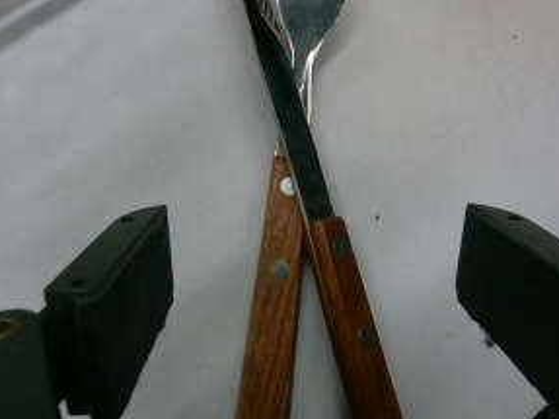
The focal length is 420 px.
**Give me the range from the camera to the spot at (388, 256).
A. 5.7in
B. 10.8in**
A. 5.7in

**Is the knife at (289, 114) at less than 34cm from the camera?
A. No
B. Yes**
B. Yes

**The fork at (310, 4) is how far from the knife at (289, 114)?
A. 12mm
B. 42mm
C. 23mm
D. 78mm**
B. 42mm

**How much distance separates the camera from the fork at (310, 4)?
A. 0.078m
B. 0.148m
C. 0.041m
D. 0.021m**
B. 0.148m

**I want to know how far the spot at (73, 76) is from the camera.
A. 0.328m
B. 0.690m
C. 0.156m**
C. 0.156m

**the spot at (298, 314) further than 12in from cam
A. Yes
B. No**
B. No

